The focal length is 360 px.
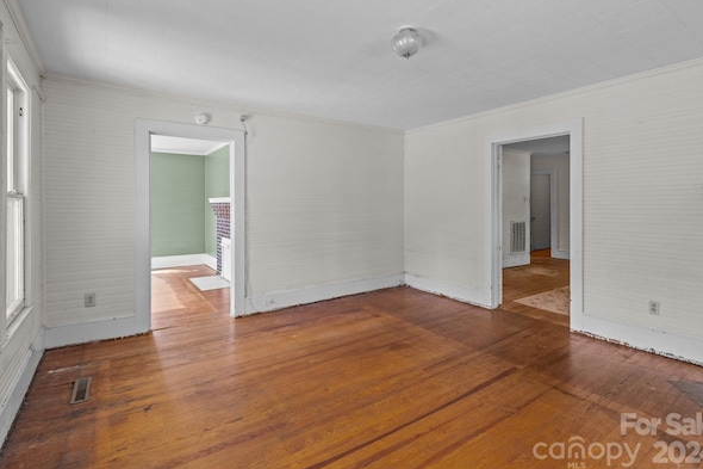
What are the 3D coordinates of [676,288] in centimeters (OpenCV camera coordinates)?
(273, 45, 297)

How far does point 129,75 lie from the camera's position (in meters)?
3.33

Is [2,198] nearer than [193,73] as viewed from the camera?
Yes

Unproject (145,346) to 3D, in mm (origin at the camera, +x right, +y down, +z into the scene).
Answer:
(-1896, 1033, 3430)

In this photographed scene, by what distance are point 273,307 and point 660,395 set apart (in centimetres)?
378

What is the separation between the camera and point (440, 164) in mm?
5181

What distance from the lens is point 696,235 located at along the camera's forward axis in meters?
2.84

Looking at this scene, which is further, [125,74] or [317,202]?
[317,202]

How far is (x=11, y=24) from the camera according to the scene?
218 cm

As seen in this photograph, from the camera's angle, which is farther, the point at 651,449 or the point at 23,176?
the point at 23,176

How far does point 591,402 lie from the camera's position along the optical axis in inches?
92.1

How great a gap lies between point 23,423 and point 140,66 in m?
2.69

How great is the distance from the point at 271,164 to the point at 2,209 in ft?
8.88

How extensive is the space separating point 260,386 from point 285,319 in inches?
63.0

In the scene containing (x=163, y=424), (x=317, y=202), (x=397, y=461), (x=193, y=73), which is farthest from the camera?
(x=317, y=202)

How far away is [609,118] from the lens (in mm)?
3321

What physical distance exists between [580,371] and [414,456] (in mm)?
1727

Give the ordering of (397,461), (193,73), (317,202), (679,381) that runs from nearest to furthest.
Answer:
(397,461)
(679,381)
(193,73)
(317,202)

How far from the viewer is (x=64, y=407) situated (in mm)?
2405

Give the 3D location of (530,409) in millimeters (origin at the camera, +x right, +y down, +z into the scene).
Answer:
(1134, 1104, 2272)

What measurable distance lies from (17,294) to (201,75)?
7.41ft

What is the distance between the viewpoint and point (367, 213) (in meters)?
5.45

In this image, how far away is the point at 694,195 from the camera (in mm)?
2843
